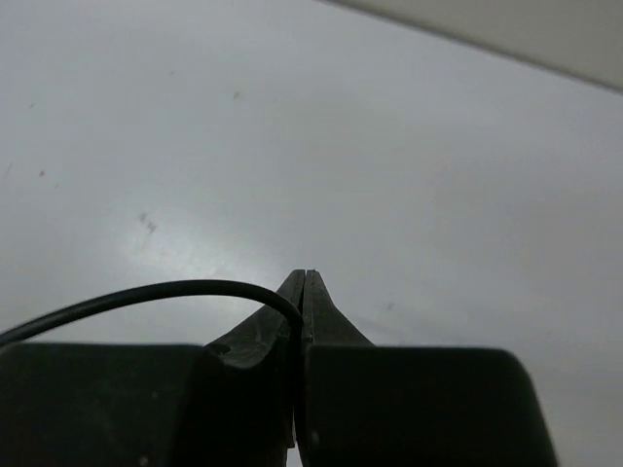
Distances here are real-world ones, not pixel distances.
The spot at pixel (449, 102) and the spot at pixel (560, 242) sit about 18.5 cm from each other.
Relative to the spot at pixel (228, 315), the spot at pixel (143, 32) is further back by 7.3 cm.
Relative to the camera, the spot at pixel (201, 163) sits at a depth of 41.2 cm.
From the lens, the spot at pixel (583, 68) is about 38.0 cm away.
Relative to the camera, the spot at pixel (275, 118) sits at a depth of 42.0 cm.
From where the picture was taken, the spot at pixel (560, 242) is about 37.9 cm away.
